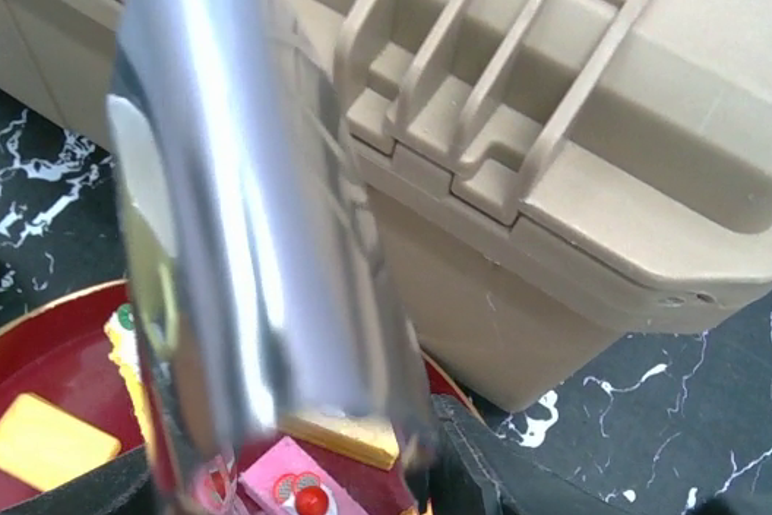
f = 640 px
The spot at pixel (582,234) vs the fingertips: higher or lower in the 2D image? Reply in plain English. In the 2D image, the spot at pixel (582,234) appears higher than the fingertips.
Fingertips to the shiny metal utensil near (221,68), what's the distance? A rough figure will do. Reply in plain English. The straight-line distance between the gripper tips and the shiny metal utensil near (221,68) is 9 cm.
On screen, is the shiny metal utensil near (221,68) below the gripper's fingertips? No.
